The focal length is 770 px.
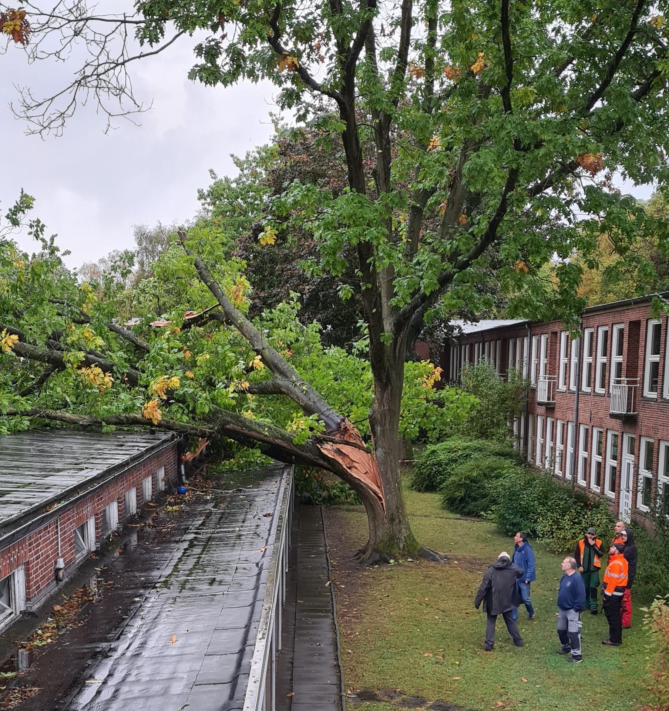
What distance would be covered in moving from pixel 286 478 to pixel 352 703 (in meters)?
8.31

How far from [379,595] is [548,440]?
1631cm

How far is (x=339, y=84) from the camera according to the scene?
42.4 feet

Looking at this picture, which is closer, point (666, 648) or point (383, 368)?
point (666, 648)

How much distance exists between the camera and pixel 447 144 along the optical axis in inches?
517

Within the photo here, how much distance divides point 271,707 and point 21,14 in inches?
343

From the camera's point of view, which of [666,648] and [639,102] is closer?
[666,648]

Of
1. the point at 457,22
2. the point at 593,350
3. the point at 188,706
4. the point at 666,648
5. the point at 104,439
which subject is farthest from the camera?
the point at 593,350

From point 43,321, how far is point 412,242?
759 centimetres

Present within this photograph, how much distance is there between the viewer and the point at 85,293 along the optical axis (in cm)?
1493

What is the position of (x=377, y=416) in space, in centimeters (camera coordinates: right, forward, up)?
(92, 1646, -130)

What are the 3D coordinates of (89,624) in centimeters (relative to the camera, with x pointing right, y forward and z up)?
(-278, 871, -305)

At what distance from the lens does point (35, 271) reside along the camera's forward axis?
13.2 m

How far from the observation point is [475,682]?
418 inches

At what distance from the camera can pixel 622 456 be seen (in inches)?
872

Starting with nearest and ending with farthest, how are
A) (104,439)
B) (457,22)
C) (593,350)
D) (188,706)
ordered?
(188,706) → (457,22) → (104,439) → (593,350)

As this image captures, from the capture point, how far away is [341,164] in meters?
26.3

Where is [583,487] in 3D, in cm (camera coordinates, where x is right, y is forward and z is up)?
(802, 2532, -425)

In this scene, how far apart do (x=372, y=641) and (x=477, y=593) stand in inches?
76.7

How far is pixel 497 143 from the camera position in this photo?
10.9m

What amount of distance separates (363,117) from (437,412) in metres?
11.2

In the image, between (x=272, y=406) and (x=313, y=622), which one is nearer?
(x=313, y=622)

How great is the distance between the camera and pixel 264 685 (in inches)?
200
